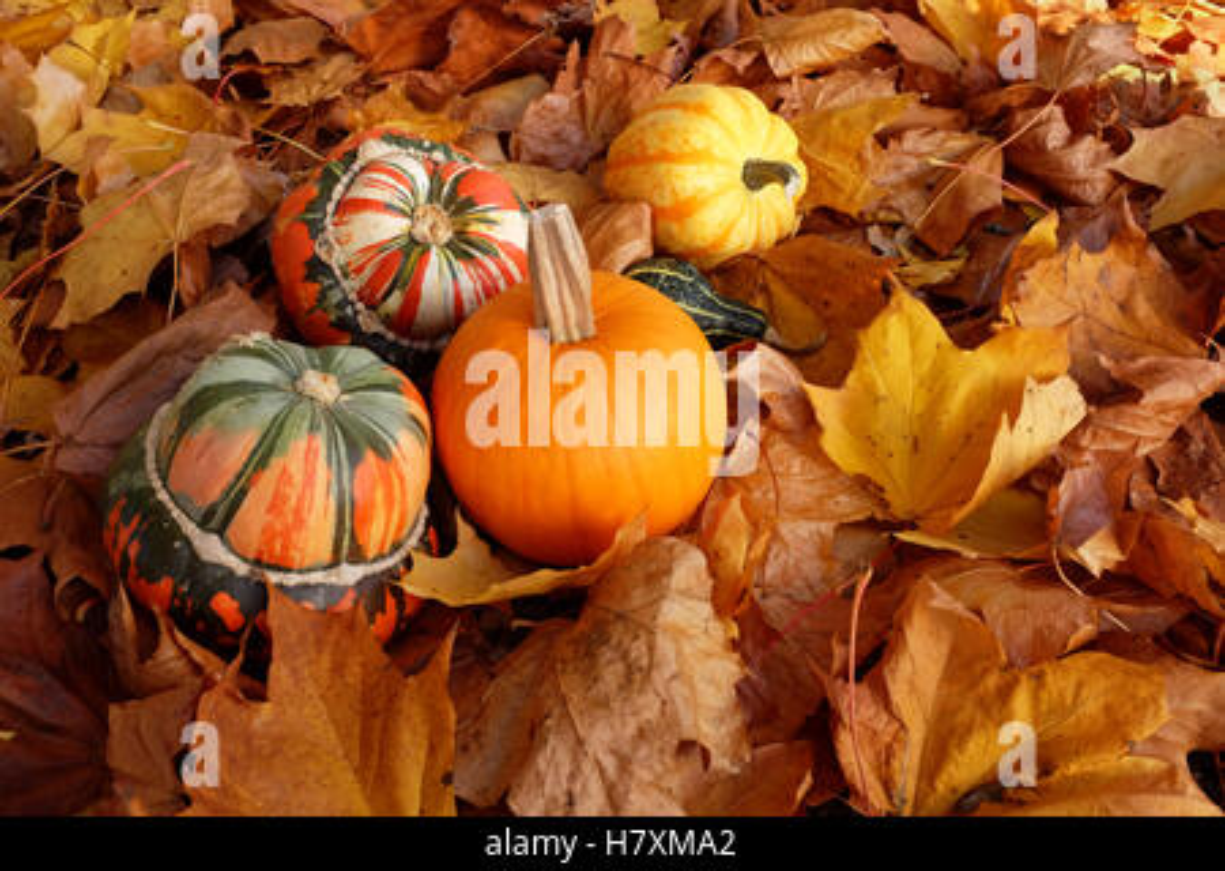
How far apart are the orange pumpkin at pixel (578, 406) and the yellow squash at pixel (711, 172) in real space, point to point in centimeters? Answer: 22.4
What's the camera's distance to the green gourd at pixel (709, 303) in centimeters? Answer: 88.0
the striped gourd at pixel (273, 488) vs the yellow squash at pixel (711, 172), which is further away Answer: yellow squash
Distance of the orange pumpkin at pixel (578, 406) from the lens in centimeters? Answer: 74.8
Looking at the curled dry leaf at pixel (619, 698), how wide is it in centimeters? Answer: 12.3
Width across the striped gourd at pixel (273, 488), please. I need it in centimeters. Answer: 15.8
